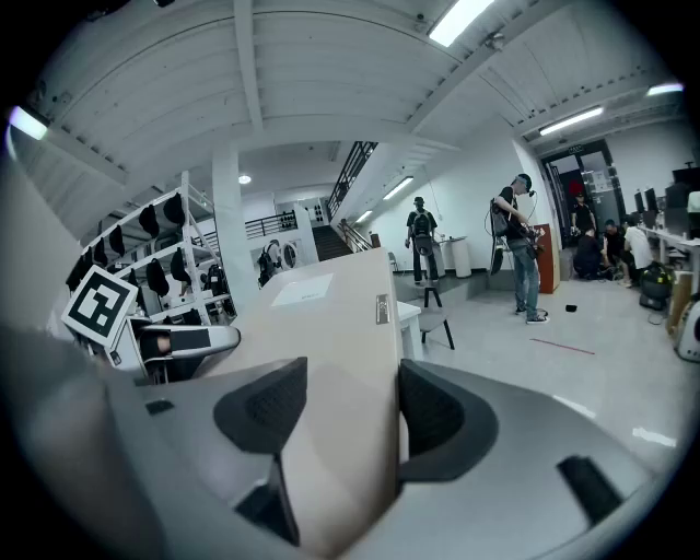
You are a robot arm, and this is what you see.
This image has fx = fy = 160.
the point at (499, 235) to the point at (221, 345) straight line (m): 2.1
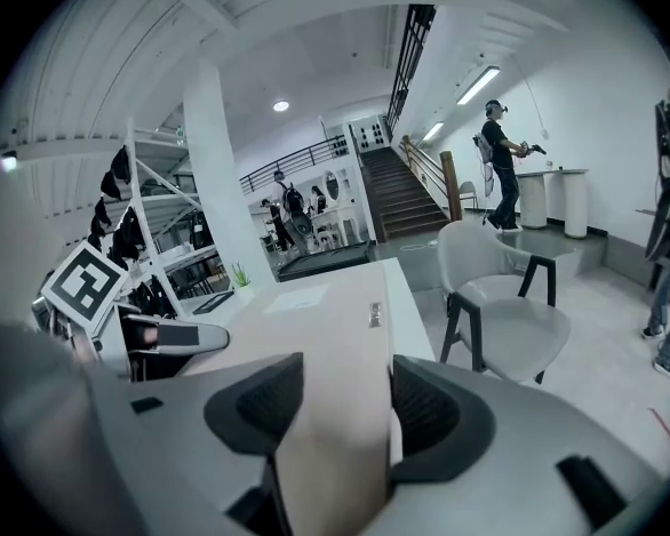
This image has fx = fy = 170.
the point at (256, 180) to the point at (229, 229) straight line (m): 6.9
